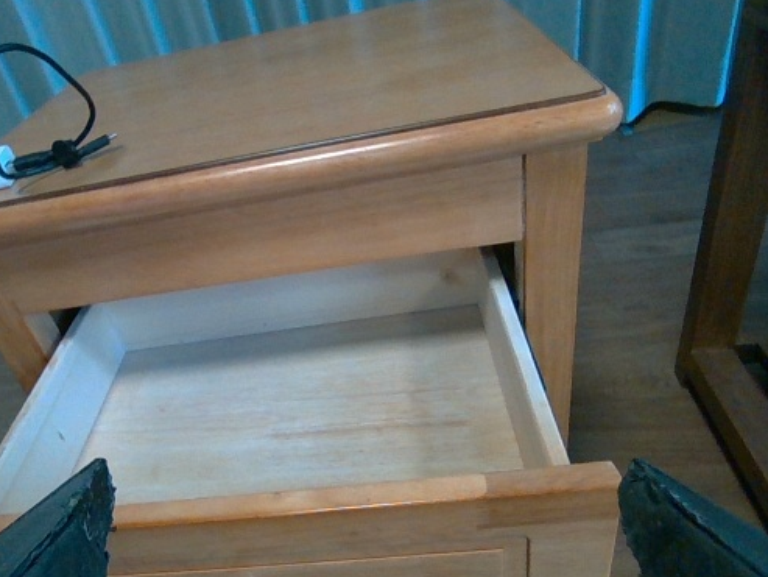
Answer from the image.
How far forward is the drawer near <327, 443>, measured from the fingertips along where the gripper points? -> Something like 277 mm.
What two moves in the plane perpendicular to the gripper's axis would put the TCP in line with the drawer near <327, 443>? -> Go 9 mm right and 226 mm down.
